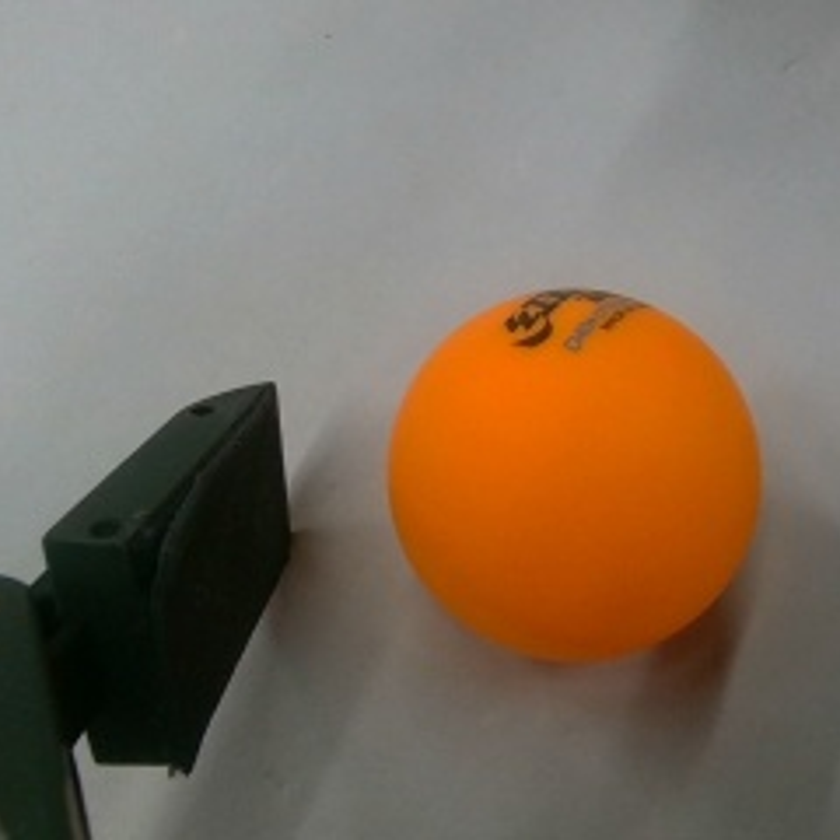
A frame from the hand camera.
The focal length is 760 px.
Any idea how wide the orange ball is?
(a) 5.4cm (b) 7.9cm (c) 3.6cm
c
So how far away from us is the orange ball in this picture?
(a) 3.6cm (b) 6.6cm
b
